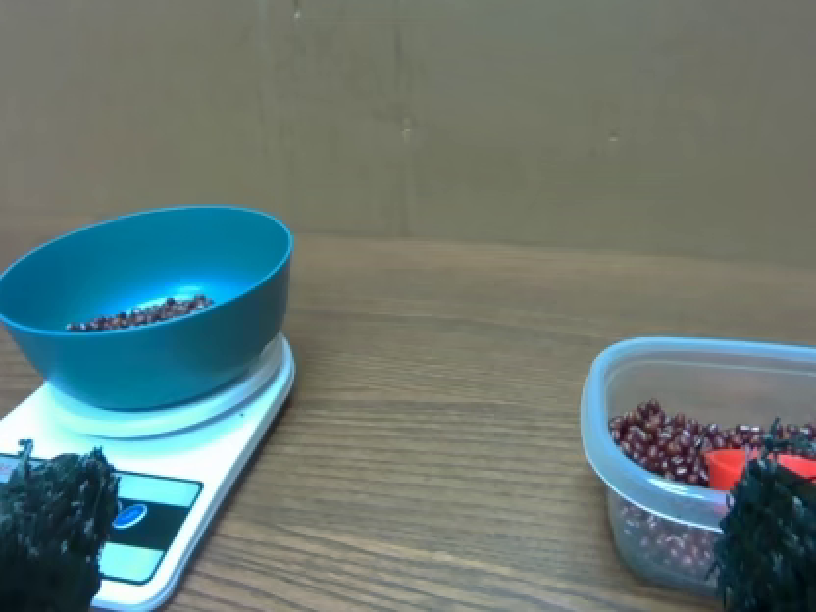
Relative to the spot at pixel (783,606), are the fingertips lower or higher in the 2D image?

higher

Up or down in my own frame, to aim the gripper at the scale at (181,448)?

down

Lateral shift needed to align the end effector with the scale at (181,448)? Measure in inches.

left 5.3

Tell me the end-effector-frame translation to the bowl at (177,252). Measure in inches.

left 7.0, then down 4.5, then forward 13.3

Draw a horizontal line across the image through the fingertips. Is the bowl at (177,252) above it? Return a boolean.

true

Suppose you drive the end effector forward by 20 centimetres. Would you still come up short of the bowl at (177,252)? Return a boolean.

true

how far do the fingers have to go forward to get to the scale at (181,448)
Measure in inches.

7.8

